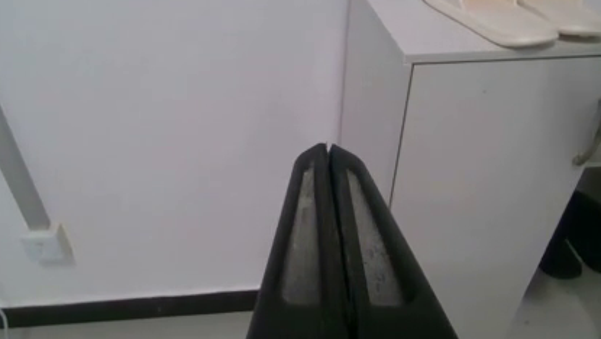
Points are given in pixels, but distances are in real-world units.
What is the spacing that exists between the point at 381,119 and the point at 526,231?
254mm

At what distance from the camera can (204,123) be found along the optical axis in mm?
734

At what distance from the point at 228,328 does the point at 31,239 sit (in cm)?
41.5

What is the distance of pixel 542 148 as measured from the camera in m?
0.523

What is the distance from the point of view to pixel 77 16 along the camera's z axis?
2.027ft

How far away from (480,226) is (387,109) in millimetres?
204

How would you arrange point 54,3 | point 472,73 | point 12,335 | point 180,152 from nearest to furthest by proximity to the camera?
point 472,73 → point 54,3 → point 180,152 → point 12,335

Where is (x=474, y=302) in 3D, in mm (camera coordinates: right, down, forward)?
(255, 195, 694)

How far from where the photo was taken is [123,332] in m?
0.951

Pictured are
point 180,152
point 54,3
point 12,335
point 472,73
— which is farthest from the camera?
point 12,335

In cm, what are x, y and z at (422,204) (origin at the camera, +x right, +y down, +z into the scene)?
(13.9, 4.1, 54.5)

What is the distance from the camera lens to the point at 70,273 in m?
0.883

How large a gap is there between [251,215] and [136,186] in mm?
206

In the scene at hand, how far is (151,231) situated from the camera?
2.775ft

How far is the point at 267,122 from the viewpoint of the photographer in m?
0.745

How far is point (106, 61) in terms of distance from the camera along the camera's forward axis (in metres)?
0.656

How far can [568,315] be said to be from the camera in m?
0.899

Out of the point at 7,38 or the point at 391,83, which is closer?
the point at 391,83

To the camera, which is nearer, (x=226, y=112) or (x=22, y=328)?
(x=226, y=112)

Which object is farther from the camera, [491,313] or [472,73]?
[491,313]

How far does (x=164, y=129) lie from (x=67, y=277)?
393mm

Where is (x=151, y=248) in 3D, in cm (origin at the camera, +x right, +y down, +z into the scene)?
(-28.2, 14.8, 87.3)

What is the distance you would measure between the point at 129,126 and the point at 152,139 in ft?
0.131
